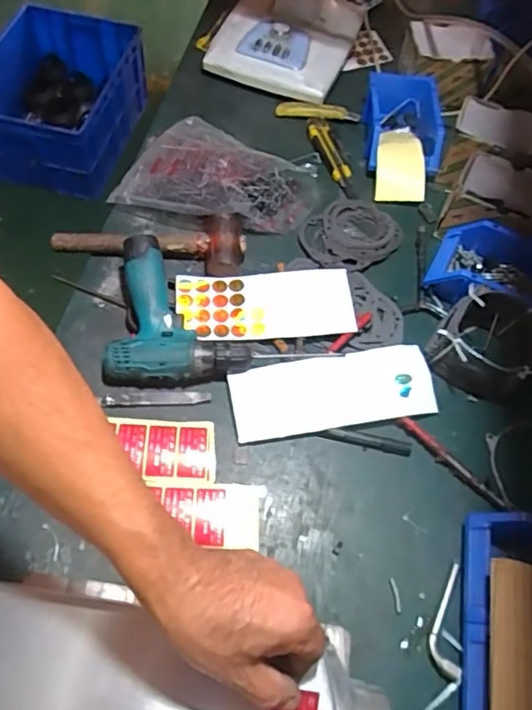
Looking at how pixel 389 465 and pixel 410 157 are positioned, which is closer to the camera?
pixel 389 465

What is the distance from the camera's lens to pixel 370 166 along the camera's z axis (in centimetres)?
94.5

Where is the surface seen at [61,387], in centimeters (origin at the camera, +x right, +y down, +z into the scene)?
(-13.0, 2.0, 35.9)

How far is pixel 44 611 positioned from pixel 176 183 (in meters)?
0.61

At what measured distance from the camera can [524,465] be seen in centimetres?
74.2

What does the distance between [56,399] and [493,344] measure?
0.66 meters

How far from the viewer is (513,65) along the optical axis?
0.85 meters

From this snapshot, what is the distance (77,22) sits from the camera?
5.991 feet

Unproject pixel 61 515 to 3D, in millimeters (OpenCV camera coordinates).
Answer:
(-130, 101, 363)

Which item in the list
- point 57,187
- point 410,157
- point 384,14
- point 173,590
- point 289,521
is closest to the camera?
point 173,590

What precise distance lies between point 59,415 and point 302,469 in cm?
41.3

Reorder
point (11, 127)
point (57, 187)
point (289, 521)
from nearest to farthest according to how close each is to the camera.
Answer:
point (289, 521) → point (11, 127) → point (57, 187)

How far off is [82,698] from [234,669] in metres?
0.12

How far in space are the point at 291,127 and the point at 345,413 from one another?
55.6cm

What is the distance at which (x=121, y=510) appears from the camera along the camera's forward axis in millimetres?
362

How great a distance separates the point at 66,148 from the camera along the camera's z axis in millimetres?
1607

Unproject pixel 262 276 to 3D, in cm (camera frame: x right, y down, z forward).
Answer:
(-0.6, -11.5, 82.3)

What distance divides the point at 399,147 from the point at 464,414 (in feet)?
1.50

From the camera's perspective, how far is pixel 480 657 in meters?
0.60

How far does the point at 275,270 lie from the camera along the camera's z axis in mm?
836

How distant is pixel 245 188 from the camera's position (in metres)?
0.84

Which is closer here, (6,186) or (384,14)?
(384,14)

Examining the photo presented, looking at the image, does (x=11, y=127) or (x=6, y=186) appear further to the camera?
(x=6, y=186)
